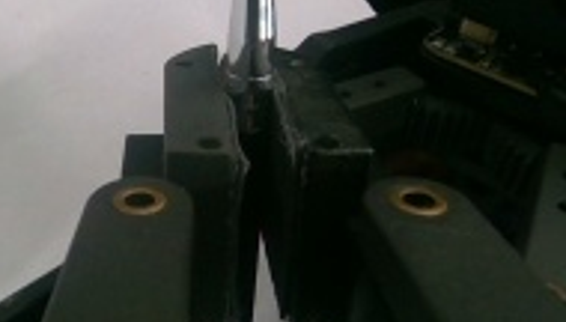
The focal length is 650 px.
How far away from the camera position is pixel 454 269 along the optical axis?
0.068 meters

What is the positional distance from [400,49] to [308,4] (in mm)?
248

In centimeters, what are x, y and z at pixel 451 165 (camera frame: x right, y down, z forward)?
(4.0, 0.1, 16.5)

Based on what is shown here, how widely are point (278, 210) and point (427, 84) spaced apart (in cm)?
8.8

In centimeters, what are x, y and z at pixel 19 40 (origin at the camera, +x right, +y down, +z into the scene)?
(-9.4, -4.3, 21.7)

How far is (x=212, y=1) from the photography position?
1.080 ft

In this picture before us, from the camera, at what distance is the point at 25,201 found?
19.2cm

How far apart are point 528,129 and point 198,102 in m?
0.091

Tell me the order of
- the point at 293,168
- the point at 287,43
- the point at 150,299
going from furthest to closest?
1. the point at 287,43
2. the point at 293,168
3. the point at 150,299

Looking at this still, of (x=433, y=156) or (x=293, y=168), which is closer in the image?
(x=293, y=168)

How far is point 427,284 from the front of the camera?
65 mm

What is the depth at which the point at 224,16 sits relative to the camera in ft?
1.089

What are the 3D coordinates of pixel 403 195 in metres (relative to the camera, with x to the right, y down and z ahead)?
(0.014, 0.004, 0.080)

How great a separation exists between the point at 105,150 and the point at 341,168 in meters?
0.163

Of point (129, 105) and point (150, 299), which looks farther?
point (129, 105)

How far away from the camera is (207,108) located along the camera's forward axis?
0.296 feet

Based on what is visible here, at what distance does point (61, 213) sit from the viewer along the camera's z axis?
201 millimetres

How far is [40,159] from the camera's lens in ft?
0.666

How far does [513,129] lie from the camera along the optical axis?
15.5 centimetres

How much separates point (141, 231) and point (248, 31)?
4.3cm

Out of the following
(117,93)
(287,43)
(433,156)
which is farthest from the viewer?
(287,43)

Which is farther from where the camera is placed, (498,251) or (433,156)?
(433,156)
